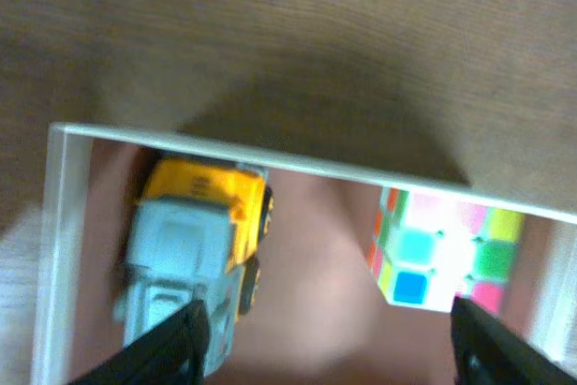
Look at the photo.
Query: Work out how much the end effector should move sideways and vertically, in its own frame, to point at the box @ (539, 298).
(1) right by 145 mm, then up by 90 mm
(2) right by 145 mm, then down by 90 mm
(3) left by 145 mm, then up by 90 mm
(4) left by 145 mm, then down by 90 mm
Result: 2
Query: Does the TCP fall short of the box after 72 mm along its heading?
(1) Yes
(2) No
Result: 1
